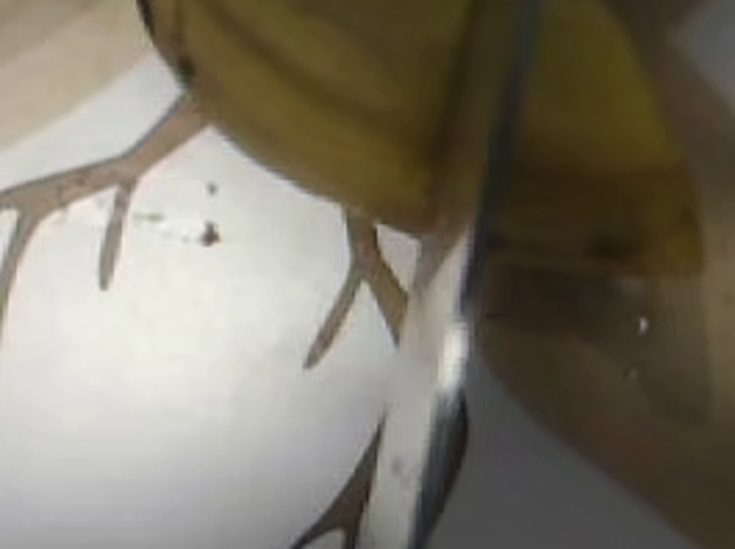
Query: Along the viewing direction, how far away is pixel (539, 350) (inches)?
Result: 6.3 inches.
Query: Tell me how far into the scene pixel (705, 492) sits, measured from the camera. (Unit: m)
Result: 0.160 meters.
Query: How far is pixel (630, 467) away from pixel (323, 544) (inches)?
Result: 1.5 inches.
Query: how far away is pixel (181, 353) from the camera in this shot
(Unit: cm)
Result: 15.9 centimeters.
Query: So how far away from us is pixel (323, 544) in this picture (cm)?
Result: 16.0 centimeters.
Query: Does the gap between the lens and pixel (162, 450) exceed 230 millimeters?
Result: Nope.
